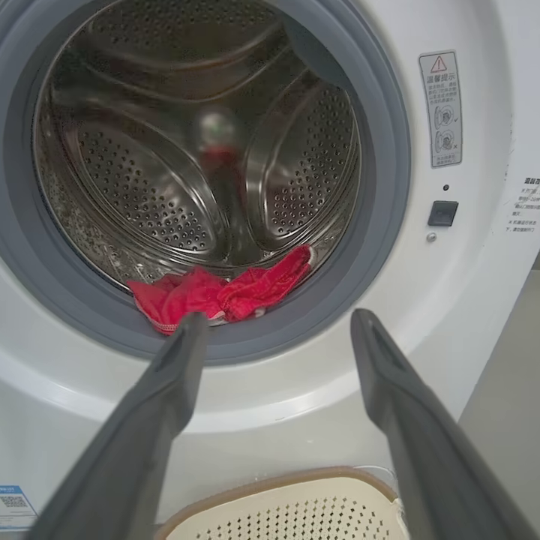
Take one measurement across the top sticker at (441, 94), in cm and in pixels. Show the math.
Real size ≈ 8.2 cm
Endpoints: (437, 52), (450, 164)
Size in pixels = √((450 − 437)² + (164 − 52)²) = 113 px
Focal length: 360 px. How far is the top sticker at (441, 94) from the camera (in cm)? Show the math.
Depth = focal length × real size ÷ size in pixels = 360 × 8.2 ÷ 113 = 26.1 cm
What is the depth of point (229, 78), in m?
0.537
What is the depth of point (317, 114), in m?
0.580
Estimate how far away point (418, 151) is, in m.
0.285
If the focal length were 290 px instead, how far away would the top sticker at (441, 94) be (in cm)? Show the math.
Depth = focal length × real size ÷ size in pixels = 290 × 8.2 ÷ 113 = 21.0 cm
